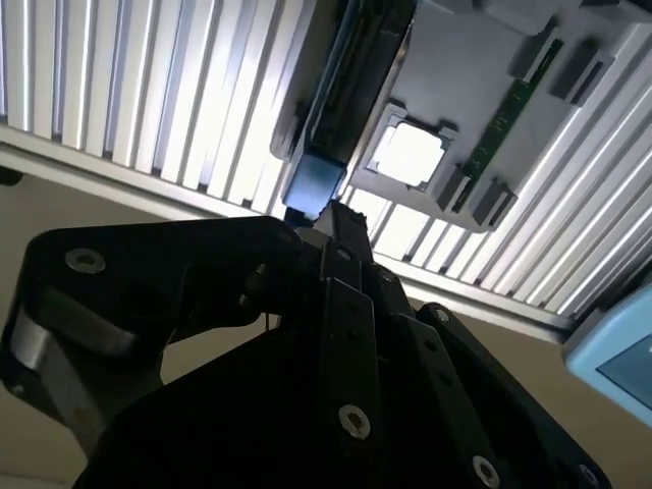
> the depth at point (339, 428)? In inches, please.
Maybe 2.4 in.
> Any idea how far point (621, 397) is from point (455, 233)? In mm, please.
My estimate is 273 mm.
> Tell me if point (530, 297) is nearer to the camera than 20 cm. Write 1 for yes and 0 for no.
0
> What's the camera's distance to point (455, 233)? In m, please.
It's about 0.371 m away.
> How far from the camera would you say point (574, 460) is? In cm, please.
Estimated at 7.8 cm.
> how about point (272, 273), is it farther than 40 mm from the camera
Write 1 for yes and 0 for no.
1
